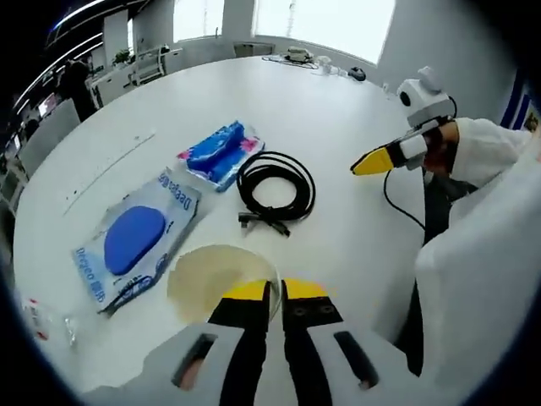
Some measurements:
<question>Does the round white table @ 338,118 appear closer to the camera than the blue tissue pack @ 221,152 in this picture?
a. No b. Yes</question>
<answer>a</answer>
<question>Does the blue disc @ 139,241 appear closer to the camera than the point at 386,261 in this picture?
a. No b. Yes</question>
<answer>b</answer>
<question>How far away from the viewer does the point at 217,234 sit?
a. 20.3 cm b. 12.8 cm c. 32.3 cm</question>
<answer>a</answer>
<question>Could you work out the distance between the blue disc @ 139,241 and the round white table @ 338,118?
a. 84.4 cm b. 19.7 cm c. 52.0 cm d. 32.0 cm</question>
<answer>c</answer>
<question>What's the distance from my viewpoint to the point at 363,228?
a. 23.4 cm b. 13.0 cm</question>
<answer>a</answer>
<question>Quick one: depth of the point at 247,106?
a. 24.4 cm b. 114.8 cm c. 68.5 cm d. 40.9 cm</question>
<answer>d</answer>
